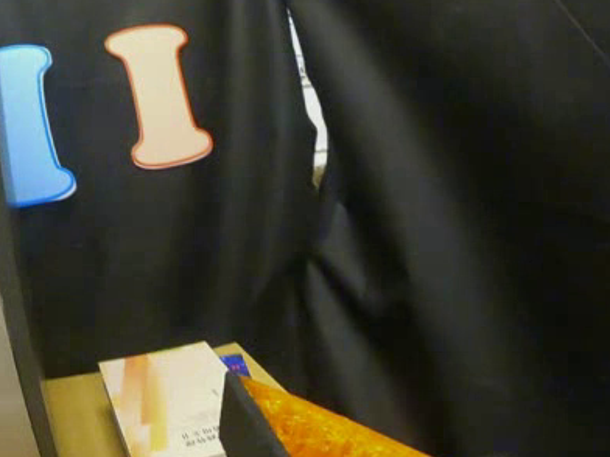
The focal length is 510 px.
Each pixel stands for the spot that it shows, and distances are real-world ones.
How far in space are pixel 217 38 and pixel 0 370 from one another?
0.882 m

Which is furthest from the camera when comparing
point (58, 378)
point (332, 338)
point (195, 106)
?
point (332, 338)

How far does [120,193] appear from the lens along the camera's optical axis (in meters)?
0.830

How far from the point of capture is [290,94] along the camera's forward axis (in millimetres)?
1046

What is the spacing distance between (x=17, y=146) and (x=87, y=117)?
0.531 feet

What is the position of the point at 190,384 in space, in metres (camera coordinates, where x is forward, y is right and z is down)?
(0.626, -0.137, 0.240)

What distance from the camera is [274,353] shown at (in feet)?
3.811

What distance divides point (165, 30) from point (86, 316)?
650mm

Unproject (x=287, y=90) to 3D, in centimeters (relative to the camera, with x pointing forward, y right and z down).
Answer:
(104.2, -2.7, -33.3)

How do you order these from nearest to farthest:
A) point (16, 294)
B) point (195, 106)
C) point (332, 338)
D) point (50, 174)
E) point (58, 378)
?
1. point (16, 294)
2. point (50, 174)
3. point (58, 378)
4. point (195, 106)
5. point (332, 338)

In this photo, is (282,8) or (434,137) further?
(282,8)

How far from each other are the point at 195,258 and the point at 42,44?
22.11 inches

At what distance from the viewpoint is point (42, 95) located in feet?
2.188

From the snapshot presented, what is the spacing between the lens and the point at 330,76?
970 mm

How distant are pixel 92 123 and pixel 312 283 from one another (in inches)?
24.56

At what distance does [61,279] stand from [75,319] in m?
0.099

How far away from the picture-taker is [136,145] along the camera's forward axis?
852 millimetres

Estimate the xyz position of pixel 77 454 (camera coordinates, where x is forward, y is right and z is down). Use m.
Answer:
(0.572, -0.276, 0.370)

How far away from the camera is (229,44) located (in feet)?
3.243

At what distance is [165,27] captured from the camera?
0.874 meters

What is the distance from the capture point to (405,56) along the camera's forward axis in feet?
2.651

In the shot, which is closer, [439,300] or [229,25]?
[439,300]
